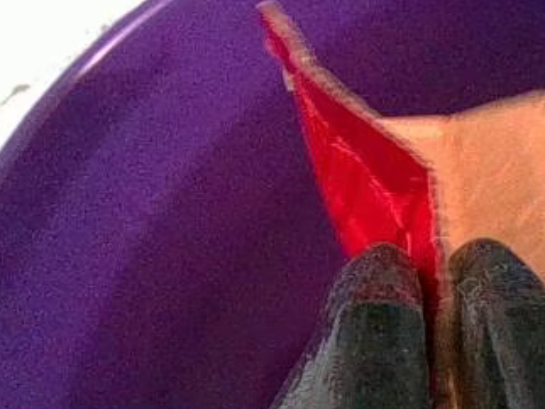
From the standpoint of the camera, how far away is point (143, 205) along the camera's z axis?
0.877ft

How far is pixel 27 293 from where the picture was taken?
9.17 inches

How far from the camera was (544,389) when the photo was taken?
62mm

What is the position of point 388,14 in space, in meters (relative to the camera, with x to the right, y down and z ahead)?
(0.043, -0.072, 0.256)

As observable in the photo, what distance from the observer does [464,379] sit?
74mm

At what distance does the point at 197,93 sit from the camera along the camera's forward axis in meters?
0.262

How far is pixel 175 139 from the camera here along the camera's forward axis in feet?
0.873

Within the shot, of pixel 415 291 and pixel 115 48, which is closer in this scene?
pixel 415 291

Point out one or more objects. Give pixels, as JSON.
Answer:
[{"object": "red wrapper", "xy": [344, 154]}]

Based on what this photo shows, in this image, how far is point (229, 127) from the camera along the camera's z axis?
274 mm

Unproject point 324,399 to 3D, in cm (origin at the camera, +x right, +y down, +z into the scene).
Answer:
(0.5, 1.9, 6.5)

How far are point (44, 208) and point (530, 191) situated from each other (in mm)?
165

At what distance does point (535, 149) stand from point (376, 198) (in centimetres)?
4.1

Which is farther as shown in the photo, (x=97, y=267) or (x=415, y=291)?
(x=97, y=267)

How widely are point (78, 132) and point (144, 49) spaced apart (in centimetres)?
3.6

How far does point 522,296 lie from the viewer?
74 millimetres
